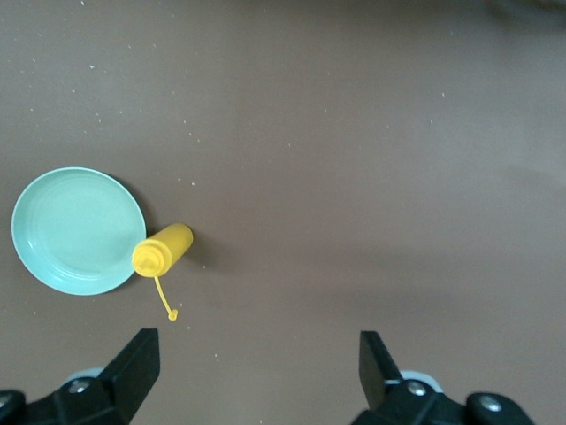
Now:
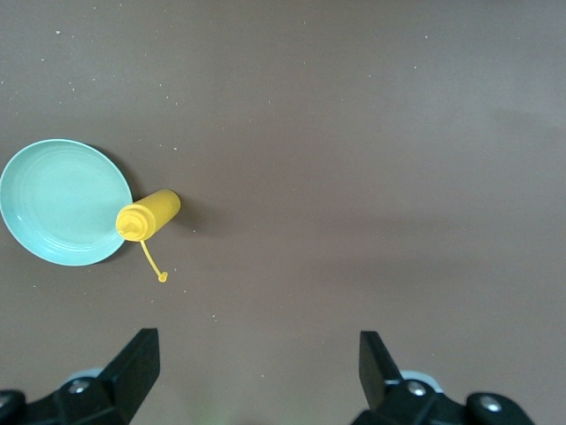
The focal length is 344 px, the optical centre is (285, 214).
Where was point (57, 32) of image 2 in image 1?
[91, 66]
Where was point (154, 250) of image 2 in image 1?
[163, 284]
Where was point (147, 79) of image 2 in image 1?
[172, 115]
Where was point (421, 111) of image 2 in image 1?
[435, 162]
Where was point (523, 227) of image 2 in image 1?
[533, 281]
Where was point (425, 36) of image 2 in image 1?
[442, 93]
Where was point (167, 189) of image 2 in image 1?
[181, 224]
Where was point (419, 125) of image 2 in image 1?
[433, 176]
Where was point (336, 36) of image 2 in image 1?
[357, 88]
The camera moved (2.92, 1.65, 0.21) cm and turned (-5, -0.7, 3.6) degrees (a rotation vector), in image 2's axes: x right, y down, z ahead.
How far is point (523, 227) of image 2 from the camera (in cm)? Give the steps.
Same point in image 1: (533, 281)
Lens distortion: small
Without the rotation = (533, 281) rotated by (5, 0.7, -3.6) degrees = (539, 235)
Shift in x = 539 - 523 = 16 px
Pixels from centre = 539 - 285 = 254 px
Depth = (focal length × move right - pixels from centre × move ahead) / shift = (344 × 2.92 - 254 × 0.21) / 16 = (1004.48 - 53.34) / 16 = 951.14 / 16 = 59.4 cm
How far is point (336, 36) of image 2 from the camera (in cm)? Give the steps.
Same point in image 1: (357, 88)
Lens distortion: small
Without the rotation = (357, 88) rotated by (5, 0.7, -3.6) degrees = (355, 48)
Shift in x = 355 - 336 = 19 px
Pixels from centre = 355 - 285 = 70 px
Depth = (focal length × move right - pixels from centre × move ahead) / shift = (344 × 2.92 - 70 × 0.21) / 19 = (1004.48 - 14.7) / 19 = 989.78 / 19 = 52.1 cm
